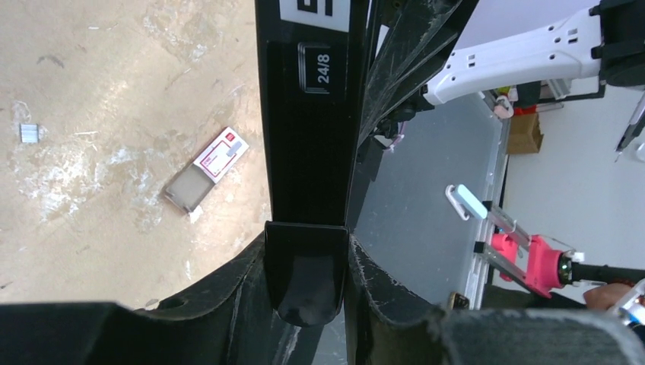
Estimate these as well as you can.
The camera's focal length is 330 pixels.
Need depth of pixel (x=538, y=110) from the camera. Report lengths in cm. 253.1 centimeters.
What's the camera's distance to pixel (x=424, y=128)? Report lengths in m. 0.706 meters.
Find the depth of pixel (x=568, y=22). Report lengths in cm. 36.4 centimeters.
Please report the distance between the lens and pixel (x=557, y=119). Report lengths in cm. 242.2 centimeters.
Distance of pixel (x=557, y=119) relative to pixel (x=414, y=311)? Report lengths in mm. 2956 millimeters.
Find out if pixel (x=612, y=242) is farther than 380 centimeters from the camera No.
